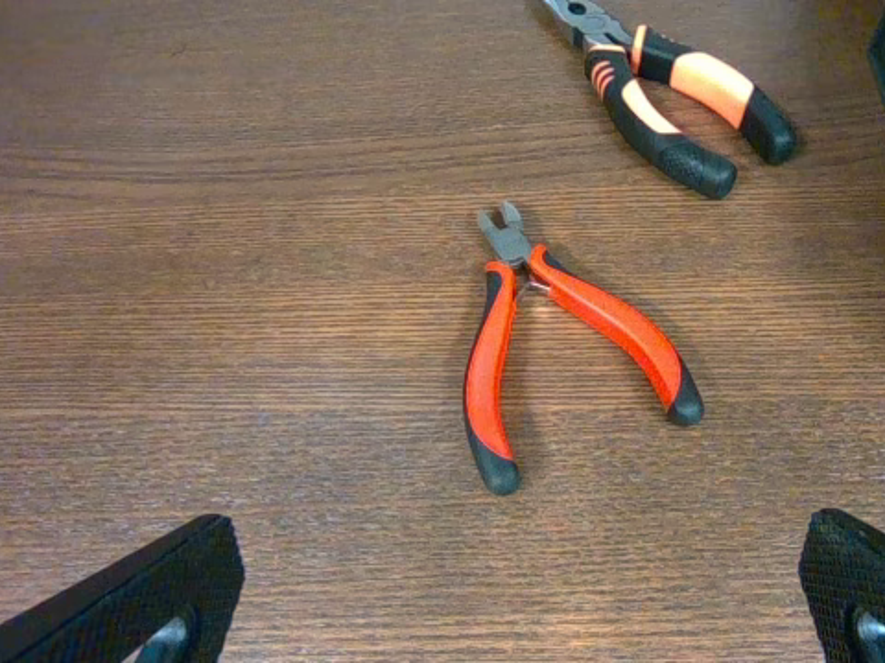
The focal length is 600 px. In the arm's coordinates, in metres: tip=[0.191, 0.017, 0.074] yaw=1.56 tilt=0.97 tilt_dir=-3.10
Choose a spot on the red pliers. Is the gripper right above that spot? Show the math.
Red pliers: pixel (607, 314)
Where the gripper would land: (544, 598)
Offset right in the image ≈ 0.022 m
Offset up in the image ≈ 0.086 m
Image right, in the arm's axes = (cos(yaw), sin(yaw)) = (cos(1.56), sin(1.56)) = (0.011, 1.000)
Image up, in the arm's axes = (-sin(yaw), cos(yaw)) = (-1.000, 0.011)
Move = offset right · image right + offset up · image up = 0.022 · (0.011, 1.000) + 0.086 · (-1.000, 0.011) = (-0.086, 0.023) m
Goal = tip + move = (0.191, 0.017) + (-0.086, 0.023) = (0.105, 0.040) m
Length of the move = √((-0.086)² + 0.023²) = 0.089 m
Lined up (within 0.02 m)? 0.089 ≥ 0.02, so no
